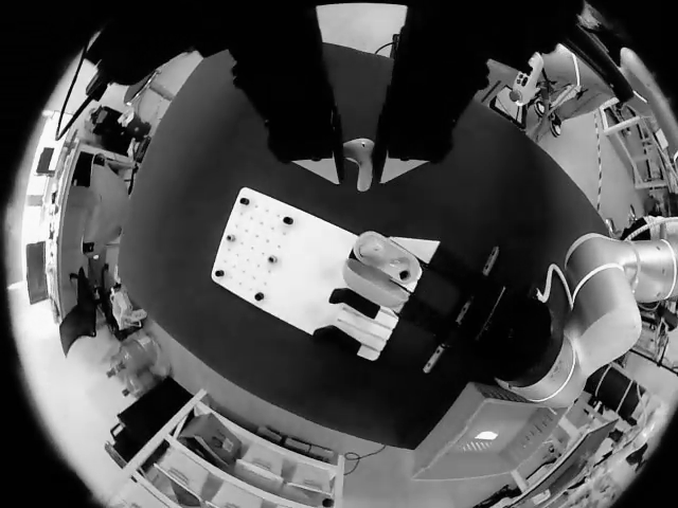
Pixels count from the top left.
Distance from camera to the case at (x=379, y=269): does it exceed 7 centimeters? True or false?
true
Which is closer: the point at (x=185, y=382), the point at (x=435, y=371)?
the point at (x=435, y=371)
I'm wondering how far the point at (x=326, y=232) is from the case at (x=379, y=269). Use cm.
16.5 centimeters
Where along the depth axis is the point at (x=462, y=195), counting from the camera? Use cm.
29.4 centimeters
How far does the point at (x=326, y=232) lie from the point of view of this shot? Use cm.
30.4 centimeters
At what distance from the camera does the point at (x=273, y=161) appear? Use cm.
30.4 centimeters
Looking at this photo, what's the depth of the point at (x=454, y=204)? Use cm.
29.6 centimeters
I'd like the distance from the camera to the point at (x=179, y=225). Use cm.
32.2 centimeters
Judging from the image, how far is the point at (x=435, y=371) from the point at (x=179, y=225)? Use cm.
52.2 centimeters
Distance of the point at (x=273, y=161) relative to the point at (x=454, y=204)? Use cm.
27.9 centimeters
